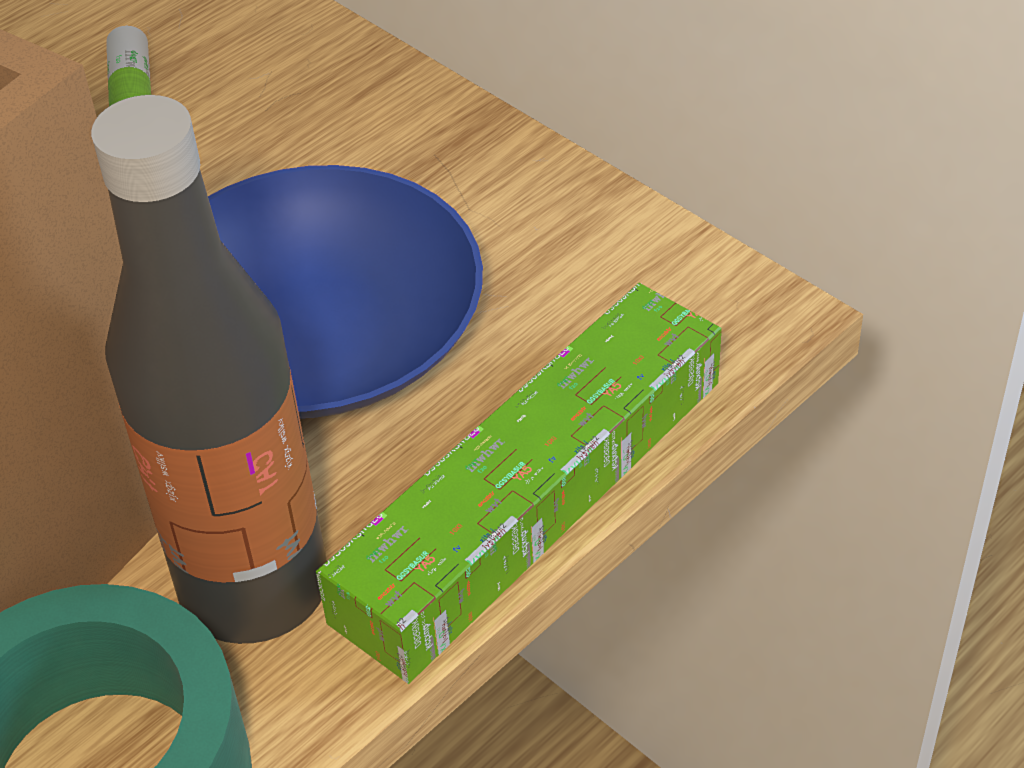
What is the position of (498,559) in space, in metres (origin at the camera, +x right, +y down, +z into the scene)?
(-0.005, 0.067, 0.696)

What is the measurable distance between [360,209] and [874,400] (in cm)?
37.5

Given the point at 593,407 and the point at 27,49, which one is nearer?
the point at 27,49

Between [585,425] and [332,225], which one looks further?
[332,225]

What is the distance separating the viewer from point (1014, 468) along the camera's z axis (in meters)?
1.788

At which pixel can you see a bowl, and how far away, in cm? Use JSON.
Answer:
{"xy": [353, 276], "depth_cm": 83.2}

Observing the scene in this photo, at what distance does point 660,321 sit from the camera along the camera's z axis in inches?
29.93

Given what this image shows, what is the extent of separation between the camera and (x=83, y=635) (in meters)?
0.661

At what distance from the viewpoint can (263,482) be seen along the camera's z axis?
0.642 meters

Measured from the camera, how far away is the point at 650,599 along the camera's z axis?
4.653 ft

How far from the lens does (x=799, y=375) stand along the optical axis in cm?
79.3

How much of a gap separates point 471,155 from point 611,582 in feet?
2.060

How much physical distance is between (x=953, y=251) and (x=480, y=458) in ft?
1.156

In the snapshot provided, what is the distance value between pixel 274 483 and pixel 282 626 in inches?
3.15

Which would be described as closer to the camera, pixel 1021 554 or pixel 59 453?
pixel 59 453

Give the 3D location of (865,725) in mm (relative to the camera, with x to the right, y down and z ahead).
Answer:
(249, 240, 1290)

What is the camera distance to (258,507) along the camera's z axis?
649mm

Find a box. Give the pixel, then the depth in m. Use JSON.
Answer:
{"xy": [518, 481], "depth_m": 0.706}

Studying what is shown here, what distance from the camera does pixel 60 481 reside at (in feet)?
2.205
